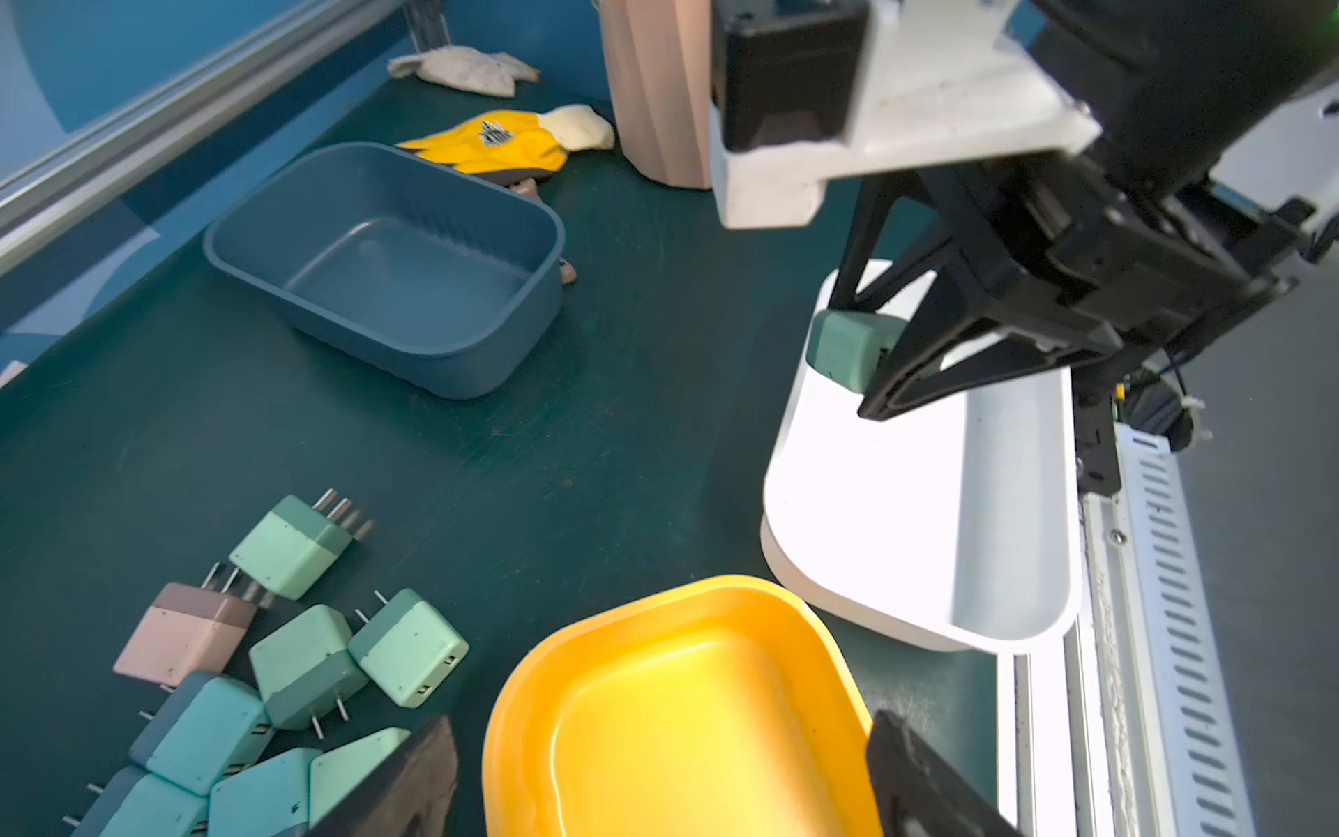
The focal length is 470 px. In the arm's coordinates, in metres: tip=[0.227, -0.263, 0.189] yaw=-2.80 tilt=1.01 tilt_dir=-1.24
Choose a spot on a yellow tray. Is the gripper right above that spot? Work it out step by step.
Yellow tray: pixel (681, 719)
Spot straight below the gripper: (656, 732)
Error right in the picture ≈ 0.013 m
Error up in the picture ≈ 0.005 m
Picture right, in the arm's axes = (cos(yaw), sin(yaw)) = (cos(-2.80), sin(-2.80)) = (-0.942, -0.335)
Picture up, in the arm's axes = (-sin(yaw), cos(yaw)) = (0.335, -0.942)
Move = error right · picture right + error up · picture up = 0.013 · (-0.942, -0.335) + 0.005 · (0.335, -0.942) = (-0.011, -0.009) m
Target = tip + move = (0.227, -0.263) + (-0.011, -0.009) = (0.216, -0.272) m
Length of the move = √((-0.011)² + (-0.009)²) = 0.014 m
Lined up (within 0.02 m)? 0.014 < 0.02, so yes
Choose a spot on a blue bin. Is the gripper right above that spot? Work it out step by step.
Blue bin: pixel (402, 259)
Spot straight below the gripper: (656, 732)
Error right in the picture ≈ -0.220 m
Error up in the picture ≈ 0.332 m
Picture right, in the arm's axes = (cos(yaw), sin(yaw)) = (cos(-2.80), sin(-2.80)) = (-0.942, -0.335)
Picture up, in the arm's axes = (-sin(yaw), cos(yaw)) = (0.335, -0.942)
Move = error right · picture right + error up · picture up = -0.220 · (-0.942, -0.335) + 0.332 · (0.335, -0.942) = (0.318, -0.239) m
Target = tip + move = (0.227, -0.263) + (0.318, -0.239) = (0.545, -0.502) m
Length of the move = √(0.318² + (-0.239)²) = 0.398 m
Lined up (within 0.02 m)? 0.398 ≥ 0.02, so no
